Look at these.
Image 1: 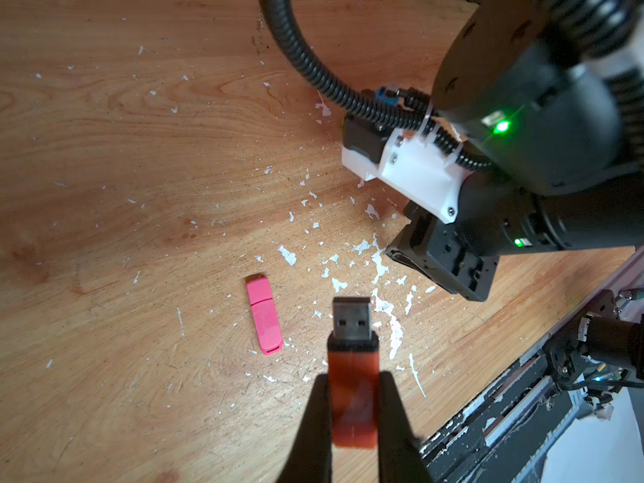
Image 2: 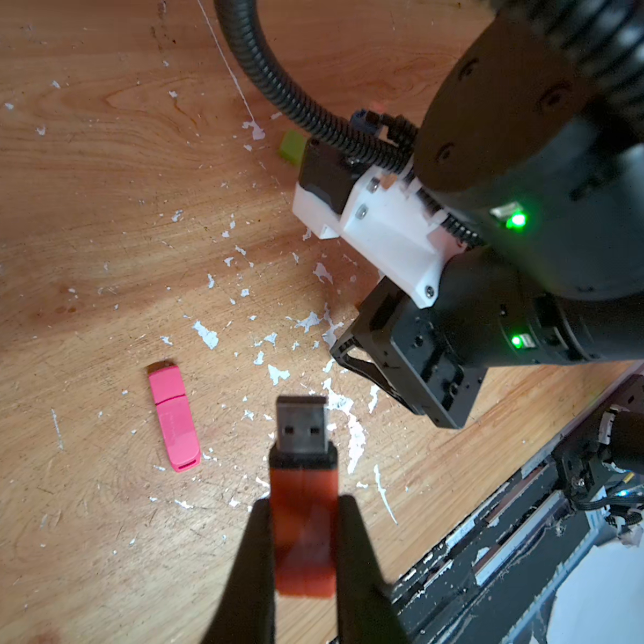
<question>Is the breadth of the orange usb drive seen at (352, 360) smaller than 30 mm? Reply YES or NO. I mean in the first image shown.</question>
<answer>YES</answer>
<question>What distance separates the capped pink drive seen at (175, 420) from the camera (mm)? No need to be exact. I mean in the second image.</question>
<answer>218 mm or so.</answer>
